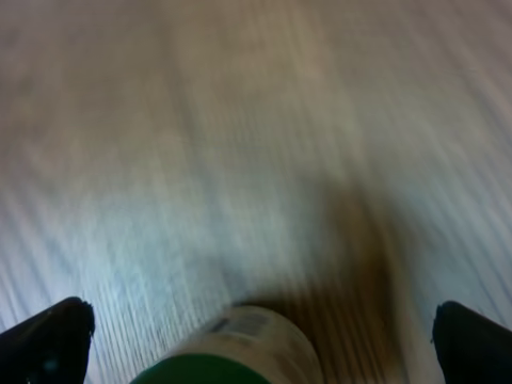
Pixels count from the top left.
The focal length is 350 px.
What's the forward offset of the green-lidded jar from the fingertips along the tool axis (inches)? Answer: around 0.8 inches
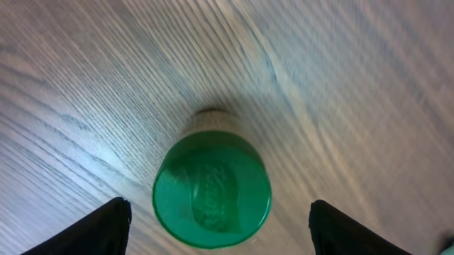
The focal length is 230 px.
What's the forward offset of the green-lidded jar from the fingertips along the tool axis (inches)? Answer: around 0.8 inches
